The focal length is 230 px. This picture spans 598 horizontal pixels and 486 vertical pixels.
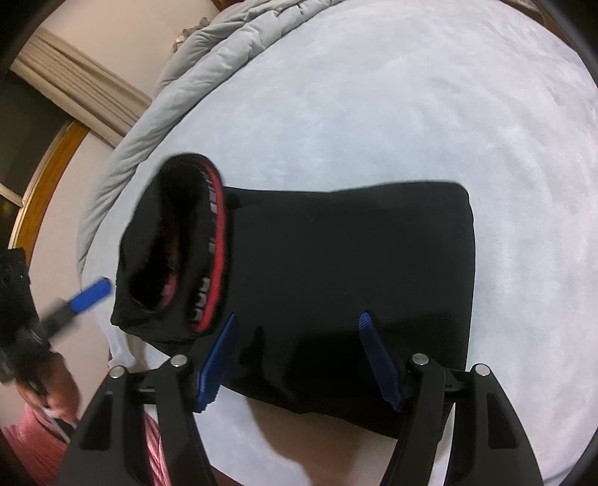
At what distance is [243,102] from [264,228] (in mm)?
365

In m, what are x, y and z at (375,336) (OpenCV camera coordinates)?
(0.033, 0.035, 0.089)

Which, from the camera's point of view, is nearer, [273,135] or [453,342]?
[453,342]

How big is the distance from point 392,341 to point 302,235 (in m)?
0.103

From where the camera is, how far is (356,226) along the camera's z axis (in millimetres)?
153

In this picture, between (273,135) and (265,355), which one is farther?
(273,135)

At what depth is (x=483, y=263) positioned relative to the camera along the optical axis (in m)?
0.116

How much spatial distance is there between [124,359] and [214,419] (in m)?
0.251

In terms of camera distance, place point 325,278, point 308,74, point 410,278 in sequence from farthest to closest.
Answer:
point 308,74
point 325,278
point 410,278

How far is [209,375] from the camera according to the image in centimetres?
7.1

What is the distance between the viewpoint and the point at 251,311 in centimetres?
16.0

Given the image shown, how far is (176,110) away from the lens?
52.5cm

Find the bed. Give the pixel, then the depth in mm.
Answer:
(411, 93), 198 mm

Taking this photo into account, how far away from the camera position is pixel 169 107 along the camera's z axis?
1.663 ft

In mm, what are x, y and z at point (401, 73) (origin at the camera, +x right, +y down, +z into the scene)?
(144, -249, 218)

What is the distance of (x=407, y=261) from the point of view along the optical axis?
0.131 metres

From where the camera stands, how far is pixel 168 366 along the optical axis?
67mm

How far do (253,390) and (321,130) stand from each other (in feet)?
0.879
